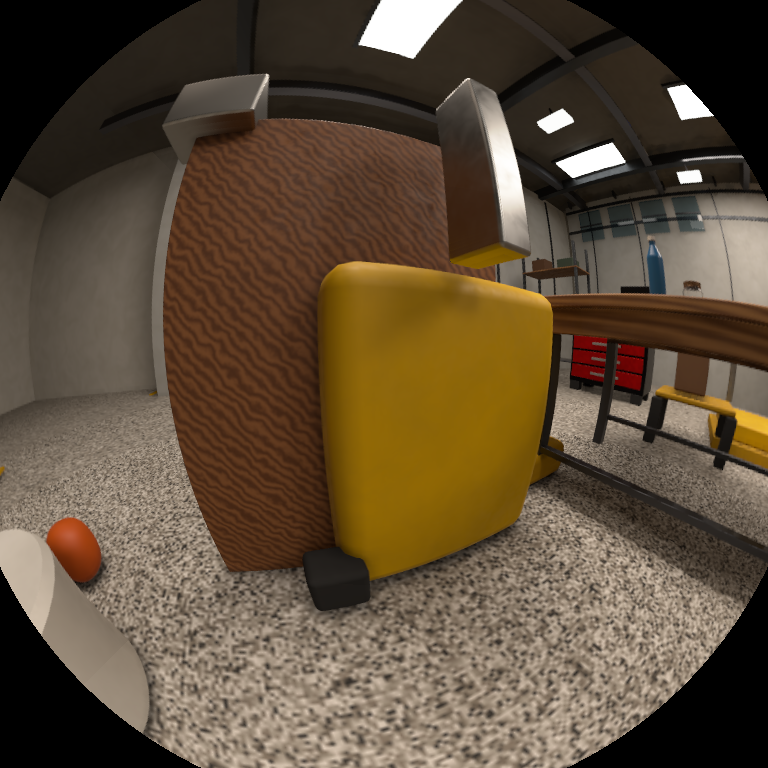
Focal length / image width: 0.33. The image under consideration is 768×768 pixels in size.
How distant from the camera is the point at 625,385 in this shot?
7.128 feet

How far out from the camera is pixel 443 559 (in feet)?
2.13

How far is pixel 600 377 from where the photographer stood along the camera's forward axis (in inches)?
99.55

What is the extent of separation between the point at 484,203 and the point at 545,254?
19.880 ft

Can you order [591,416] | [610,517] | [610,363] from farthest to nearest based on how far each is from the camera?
[591,416] > [610,363] > [610,517]

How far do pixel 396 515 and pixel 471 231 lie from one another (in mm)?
588

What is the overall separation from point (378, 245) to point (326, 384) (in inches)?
13.19

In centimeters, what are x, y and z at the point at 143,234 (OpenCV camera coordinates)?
(-401.5, -249.6, 238.0)

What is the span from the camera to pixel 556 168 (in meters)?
3.21

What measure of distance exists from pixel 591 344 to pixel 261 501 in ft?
12.50

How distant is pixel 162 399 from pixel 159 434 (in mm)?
1455

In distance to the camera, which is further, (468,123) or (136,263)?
(136,263)

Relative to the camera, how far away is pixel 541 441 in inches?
37.11

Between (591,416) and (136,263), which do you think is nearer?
(591,416)

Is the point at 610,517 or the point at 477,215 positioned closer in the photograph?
the point at 477,215

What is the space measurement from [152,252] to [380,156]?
179.65 inches

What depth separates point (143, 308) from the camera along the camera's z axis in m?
2.69

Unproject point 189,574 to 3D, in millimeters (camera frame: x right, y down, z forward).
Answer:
(-592, 580, 463)

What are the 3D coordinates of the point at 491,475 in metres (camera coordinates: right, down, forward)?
(0.284, 0.242, 0.608)

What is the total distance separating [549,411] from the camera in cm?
92.4

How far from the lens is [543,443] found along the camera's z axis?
95.2 centimetres

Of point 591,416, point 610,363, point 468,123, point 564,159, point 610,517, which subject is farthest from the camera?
point 564,159

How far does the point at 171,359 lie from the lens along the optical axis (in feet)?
1.34
